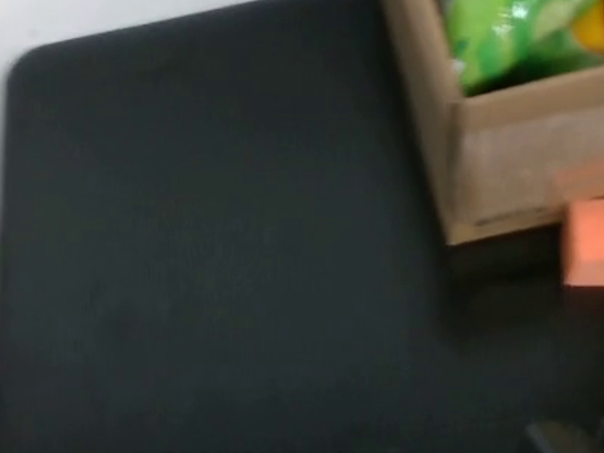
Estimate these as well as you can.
How far back from the lens is pixel [200, 289]?
About 0.563m from the camera.
What's the camera's distance to pixel [510, 366]?
Around 0.515m.
what is distance between pixel [487, 374] and pixel [324, 334]
My estimate is 0.093m.
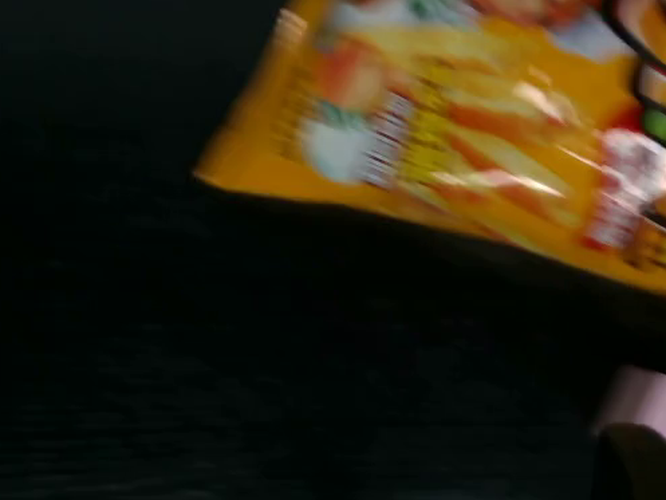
How far back from the lens is pixel [607, 73]?
About 0.293m from the camera.
What's the camera's distance to pixel [211, 413]?
Around 0.348m.
what is distance between pixel [473, 73] and pixel [373, 378]
My estimate is 0.136m.
